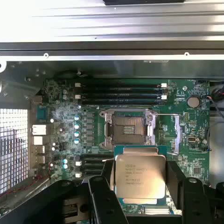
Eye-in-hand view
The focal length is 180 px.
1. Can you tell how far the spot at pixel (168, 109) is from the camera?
0.319 m
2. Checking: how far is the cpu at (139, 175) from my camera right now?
0.138 m
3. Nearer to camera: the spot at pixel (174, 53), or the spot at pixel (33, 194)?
the spot at pixel (174, 53)
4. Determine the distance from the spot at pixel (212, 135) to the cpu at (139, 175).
0.247 m
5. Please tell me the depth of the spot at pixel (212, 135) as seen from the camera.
0.323 m
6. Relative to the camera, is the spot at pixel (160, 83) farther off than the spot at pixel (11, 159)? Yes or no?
yes
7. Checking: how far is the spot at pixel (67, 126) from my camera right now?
0.340 m
